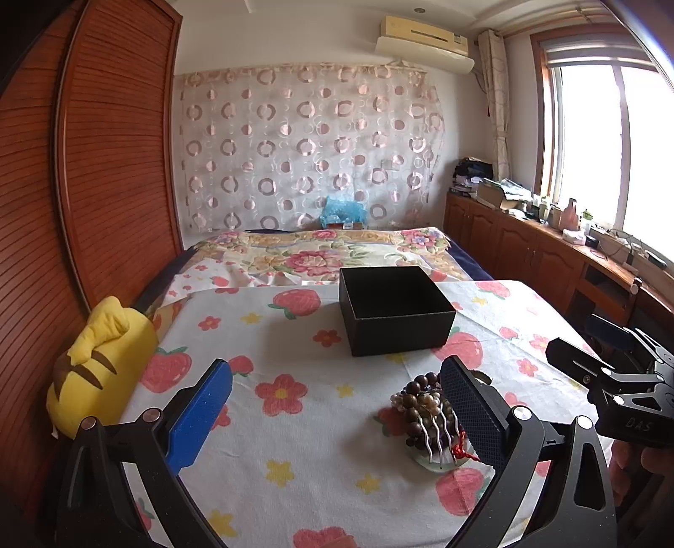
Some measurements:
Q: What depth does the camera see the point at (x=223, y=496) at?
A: Looks like 0.144 m.
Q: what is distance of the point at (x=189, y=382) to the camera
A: Depth: 0.251 m.
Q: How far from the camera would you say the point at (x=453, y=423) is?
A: About 0.197 m from the camera.
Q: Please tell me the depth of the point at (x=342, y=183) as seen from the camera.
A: Somewhere near 2.058 m.
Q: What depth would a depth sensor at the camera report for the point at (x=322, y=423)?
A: 0.222 m from the camera.
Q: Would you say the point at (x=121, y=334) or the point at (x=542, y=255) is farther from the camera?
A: My answer is the point at (x=542, y=255).
